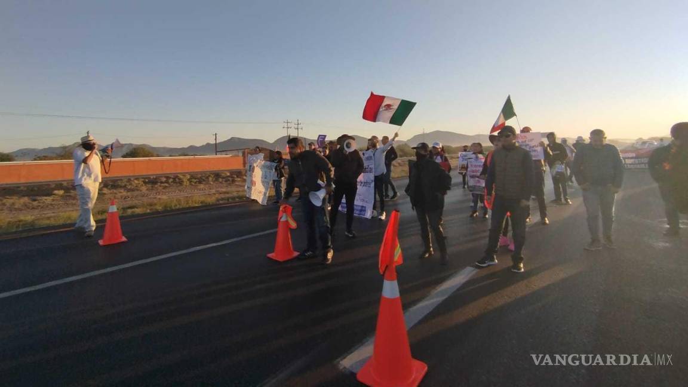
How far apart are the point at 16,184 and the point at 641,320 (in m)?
28.6

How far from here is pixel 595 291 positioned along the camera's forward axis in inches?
174

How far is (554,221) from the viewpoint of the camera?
8.33 meters

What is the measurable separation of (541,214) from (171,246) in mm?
7399

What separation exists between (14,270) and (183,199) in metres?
9.48

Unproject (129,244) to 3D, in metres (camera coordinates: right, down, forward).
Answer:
(-4.00, 0.95, 7.10)

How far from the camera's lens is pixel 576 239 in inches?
267

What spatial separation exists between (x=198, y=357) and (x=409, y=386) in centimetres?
176

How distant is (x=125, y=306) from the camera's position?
4324mm

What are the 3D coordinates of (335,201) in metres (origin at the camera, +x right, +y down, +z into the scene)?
(-0.15, 0.15, 7.05)

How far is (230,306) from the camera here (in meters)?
4.21

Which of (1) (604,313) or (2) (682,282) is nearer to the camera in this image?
(1) (604,313)

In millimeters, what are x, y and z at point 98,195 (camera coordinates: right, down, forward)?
(-12847, 110, 19984)

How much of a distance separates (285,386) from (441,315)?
5.80 feet

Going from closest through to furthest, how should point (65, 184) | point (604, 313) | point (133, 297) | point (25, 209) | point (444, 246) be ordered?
1. point (604, 313)
2. point (133, 297)
3. point (444, 246)
4. point (25, 209)
5. point (65, 184)

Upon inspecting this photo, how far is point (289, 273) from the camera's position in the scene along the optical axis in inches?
210

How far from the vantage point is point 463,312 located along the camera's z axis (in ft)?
12.8

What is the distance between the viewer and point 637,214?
900cm

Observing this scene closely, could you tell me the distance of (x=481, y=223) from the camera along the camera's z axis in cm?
846

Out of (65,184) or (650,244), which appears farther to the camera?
(65,184)

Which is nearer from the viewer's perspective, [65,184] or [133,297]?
[133,297]

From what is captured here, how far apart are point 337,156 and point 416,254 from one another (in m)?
2.22

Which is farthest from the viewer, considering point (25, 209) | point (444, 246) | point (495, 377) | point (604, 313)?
point (25, 209)
